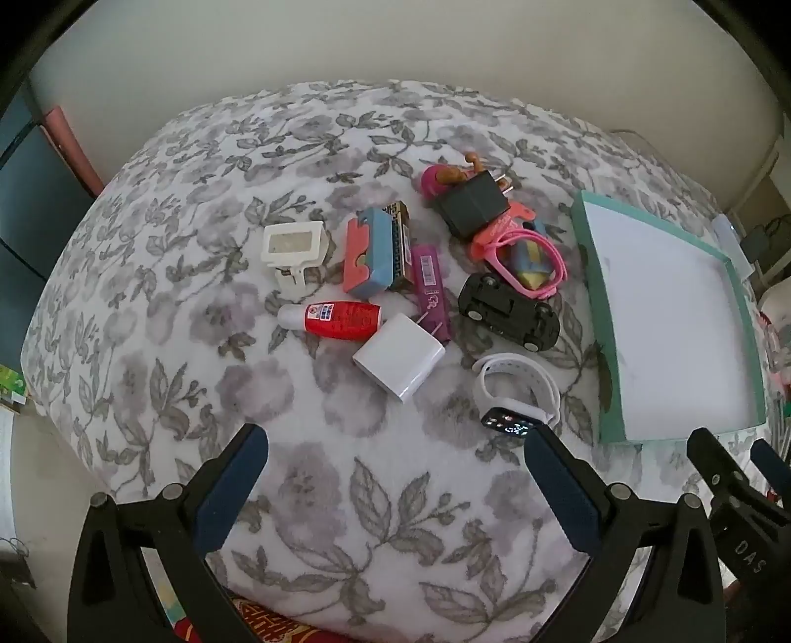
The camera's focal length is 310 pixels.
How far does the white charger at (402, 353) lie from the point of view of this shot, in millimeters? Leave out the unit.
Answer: 181
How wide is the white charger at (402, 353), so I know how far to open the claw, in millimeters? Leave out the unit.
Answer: 41
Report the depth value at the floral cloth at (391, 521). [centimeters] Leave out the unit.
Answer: 16.6
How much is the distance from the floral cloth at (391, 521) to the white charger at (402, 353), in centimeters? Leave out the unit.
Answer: 10.6
